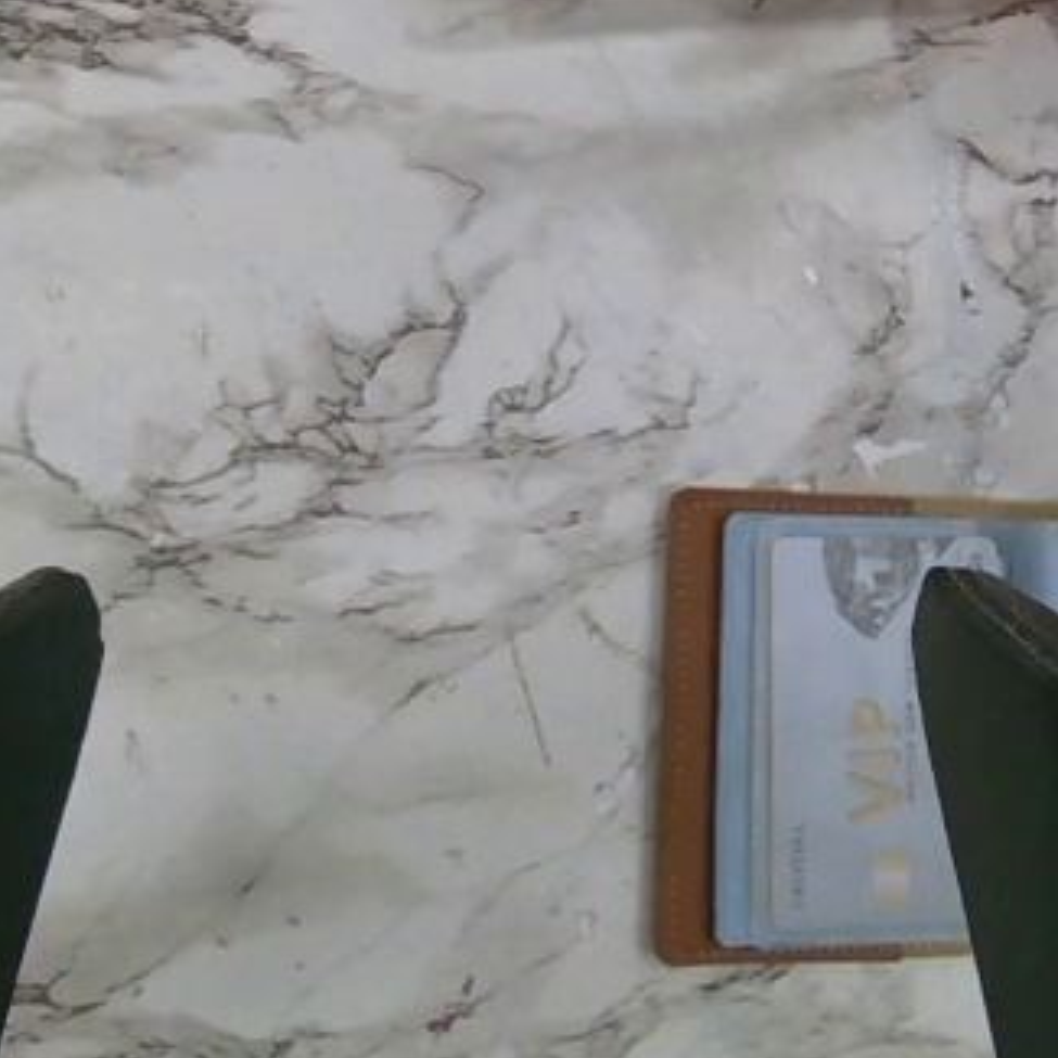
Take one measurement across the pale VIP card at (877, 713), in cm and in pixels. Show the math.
Physical size ≈ 9.3 cm
Edges: (868, 940), (885, 517)
Apparent size = √((885 - 868)² + (940 - 517)²) = 423 px
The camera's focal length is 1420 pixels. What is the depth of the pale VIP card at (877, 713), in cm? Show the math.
Depth = focal length × physical size / apparent size = 1420 × 9.3 / 423 = 31.2 cm
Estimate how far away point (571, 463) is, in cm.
31.4
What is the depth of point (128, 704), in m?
0.291
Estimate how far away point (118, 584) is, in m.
0.292
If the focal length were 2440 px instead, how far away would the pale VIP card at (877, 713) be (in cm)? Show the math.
Depth = focal length × physical size / apparent size = 2440 × 9.3 / 423 = 53.6 cm
